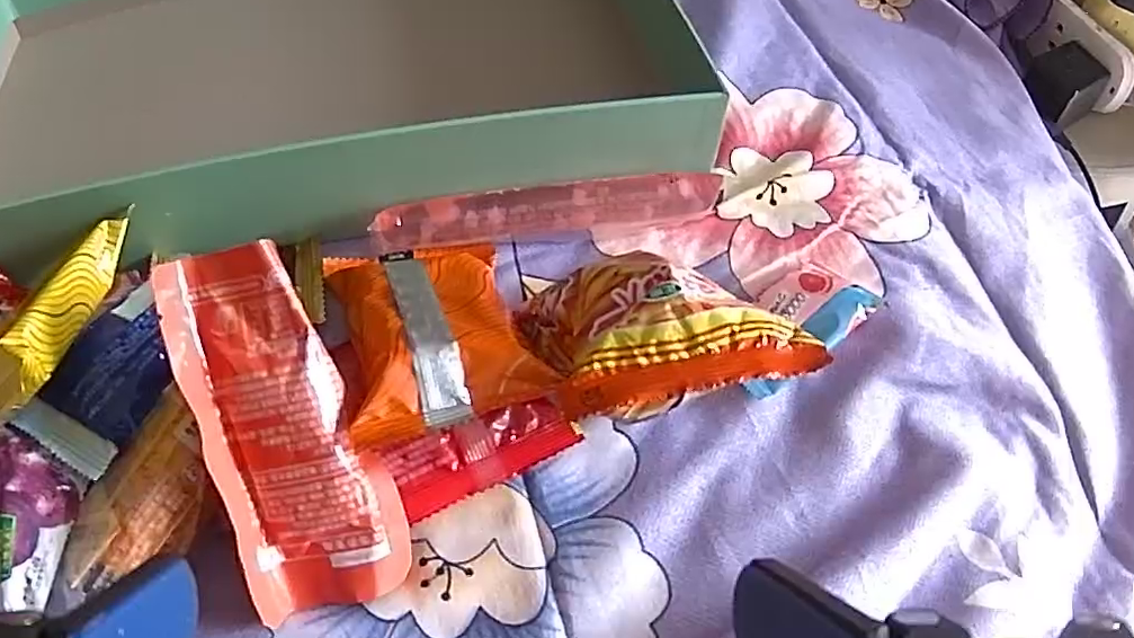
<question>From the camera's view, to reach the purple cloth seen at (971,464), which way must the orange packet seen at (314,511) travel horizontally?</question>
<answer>right</answer>
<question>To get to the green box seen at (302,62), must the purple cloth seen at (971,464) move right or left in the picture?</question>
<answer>left</answer>
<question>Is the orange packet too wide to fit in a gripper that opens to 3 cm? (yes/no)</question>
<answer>yes</answer>
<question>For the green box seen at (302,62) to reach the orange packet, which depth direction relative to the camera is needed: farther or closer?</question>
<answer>closer</answer>
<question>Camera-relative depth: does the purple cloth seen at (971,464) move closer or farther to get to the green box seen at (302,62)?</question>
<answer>farther</answer>
